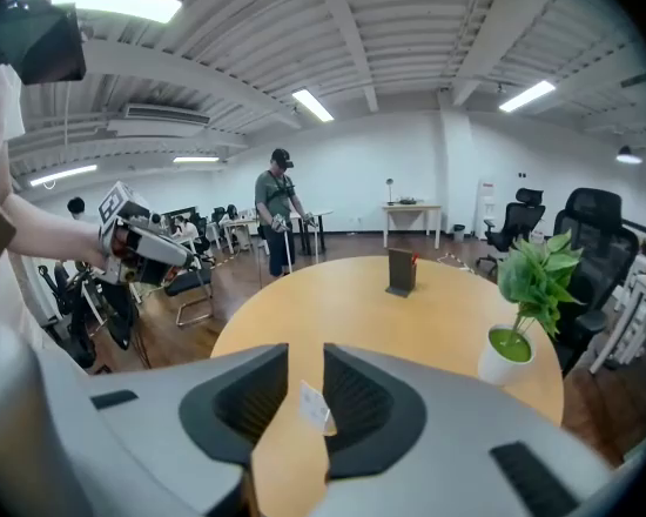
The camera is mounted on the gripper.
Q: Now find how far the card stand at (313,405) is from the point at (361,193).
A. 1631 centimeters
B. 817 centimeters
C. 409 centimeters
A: C
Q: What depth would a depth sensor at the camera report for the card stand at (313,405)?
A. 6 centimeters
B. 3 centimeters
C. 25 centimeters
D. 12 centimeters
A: C
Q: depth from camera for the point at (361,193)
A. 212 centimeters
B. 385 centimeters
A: B
